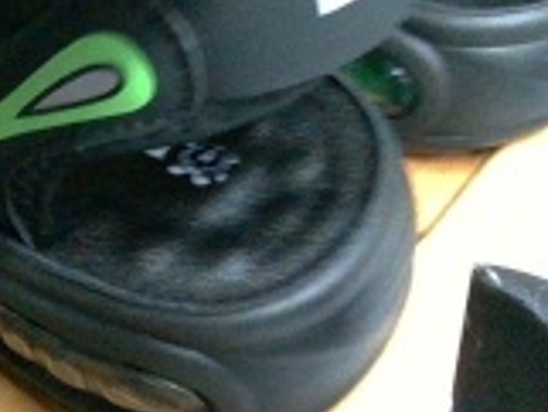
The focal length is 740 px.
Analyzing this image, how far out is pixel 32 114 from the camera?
0.335 feet

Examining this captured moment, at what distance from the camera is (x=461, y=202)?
167 mm

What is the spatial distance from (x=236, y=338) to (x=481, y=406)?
0.034 m

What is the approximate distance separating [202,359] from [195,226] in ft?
0.069

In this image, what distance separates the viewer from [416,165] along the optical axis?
0.557ft

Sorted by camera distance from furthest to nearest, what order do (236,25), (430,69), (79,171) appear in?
(430,69) → (79,171) → (236,25)

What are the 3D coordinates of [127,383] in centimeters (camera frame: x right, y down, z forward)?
(-2.2, 2.7, 11.0)

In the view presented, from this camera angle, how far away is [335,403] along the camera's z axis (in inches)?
5.02

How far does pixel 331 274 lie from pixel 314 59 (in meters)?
0.031

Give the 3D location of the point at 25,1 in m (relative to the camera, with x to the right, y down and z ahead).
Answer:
(-0.033, -0.027, 0.097)

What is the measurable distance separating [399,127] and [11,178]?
0.085m

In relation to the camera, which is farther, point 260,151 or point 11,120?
point 260,151

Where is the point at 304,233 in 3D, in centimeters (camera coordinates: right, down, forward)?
(0.4, 0.4, 11.6)

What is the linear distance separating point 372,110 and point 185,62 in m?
0.046

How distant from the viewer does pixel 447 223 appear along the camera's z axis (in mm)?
162

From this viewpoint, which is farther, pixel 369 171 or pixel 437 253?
pixel 437 253

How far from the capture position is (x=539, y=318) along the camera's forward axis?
0.085m

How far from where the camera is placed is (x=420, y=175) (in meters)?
0.167

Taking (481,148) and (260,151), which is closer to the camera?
(260,151)

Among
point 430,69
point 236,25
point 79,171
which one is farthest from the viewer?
point 430,69

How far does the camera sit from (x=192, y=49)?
96mm

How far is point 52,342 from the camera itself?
11.1 cm

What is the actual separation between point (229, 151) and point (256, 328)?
0.032m
